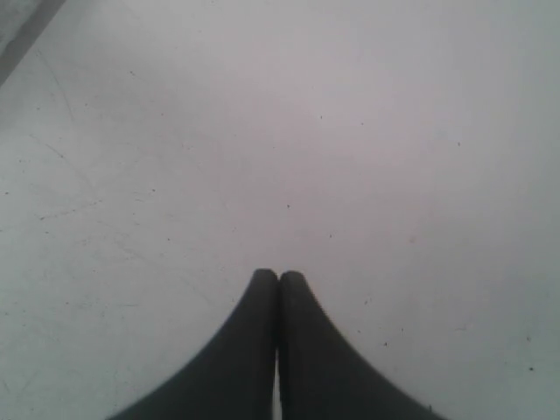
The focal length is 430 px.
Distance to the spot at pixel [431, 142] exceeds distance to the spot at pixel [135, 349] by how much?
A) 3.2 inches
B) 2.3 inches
B
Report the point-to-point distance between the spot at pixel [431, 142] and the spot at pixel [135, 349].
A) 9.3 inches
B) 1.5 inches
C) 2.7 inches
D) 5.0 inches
A
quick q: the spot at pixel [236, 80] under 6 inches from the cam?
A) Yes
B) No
B
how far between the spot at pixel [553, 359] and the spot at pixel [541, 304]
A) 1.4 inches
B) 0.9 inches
A
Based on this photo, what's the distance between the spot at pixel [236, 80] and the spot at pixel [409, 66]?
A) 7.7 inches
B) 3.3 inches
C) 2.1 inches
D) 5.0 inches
D
